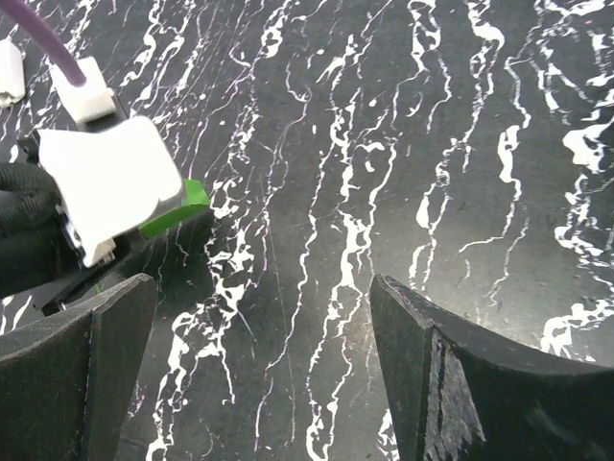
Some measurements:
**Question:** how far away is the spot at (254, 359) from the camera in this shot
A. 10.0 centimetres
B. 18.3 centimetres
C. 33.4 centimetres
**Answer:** C

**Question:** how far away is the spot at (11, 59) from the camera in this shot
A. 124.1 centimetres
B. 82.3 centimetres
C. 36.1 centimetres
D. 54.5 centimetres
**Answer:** D

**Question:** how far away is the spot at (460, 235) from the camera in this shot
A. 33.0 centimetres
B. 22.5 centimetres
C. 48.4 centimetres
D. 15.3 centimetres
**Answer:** A

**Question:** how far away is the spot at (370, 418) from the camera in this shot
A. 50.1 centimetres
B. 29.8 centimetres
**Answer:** B

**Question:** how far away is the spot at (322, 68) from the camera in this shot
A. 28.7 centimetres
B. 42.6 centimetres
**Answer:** B

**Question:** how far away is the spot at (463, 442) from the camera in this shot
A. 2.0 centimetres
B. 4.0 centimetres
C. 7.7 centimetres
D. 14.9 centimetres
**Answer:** C

